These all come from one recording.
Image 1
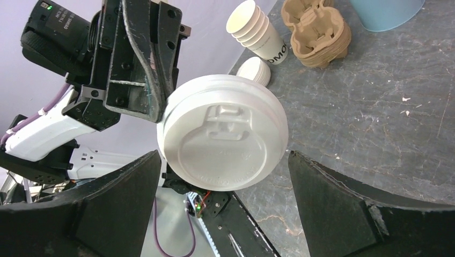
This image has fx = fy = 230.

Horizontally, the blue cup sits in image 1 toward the right.
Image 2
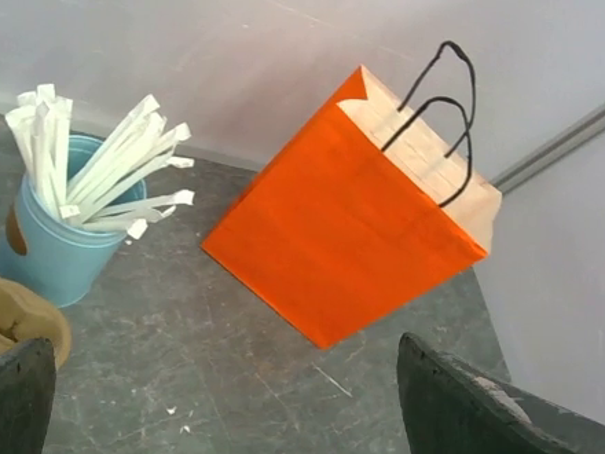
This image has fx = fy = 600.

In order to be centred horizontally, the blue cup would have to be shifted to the right.
